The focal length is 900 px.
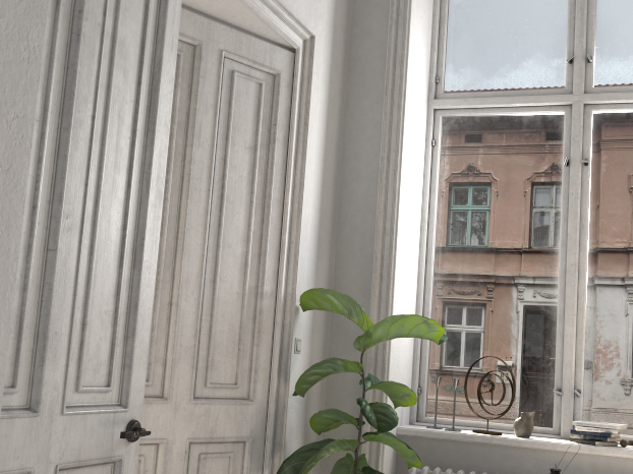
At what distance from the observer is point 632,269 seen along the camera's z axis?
4956 millimetres

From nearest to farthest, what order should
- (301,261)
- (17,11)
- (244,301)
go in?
(17,11) < (244,301) < (301,261)

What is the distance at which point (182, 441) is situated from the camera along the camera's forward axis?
155 inches

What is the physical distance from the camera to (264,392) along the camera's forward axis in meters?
4.30

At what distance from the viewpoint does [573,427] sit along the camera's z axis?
16.2ft

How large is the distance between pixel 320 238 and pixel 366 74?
1018mm

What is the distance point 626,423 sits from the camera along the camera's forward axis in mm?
4850

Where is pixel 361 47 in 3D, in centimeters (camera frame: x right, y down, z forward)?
(26, -109, 520)

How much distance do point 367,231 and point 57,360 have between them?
96.9 inches

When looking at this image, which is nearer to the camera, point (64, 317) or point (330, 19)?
point (64, 317)

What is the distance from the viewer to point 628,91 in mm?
5091

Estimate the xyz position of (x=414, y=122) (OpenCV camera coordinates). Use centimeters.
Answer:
(57, -66, 523)

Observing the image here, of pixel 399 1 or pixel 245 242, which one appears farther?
pixel 399 1

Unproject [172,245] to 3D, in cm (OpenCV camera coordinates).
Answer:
(-63, 4, 398)

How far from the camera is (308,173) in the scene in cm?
471

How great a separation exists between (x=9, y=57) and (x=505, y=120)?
134 inches

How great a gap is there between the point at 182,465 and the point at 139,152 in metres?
1.45

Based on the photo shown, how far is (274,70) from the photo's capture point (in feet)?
14.5

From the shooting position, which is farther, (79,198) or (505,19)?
(505,19)

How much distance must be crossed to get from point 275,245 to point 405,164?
1.08 meters

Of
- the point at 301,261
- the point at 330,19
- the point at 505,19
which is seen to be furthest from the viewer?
the point at 505,19

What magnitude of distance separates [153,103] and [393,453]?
8.30 feet

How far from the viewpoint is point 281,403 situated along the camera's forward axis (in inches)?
172
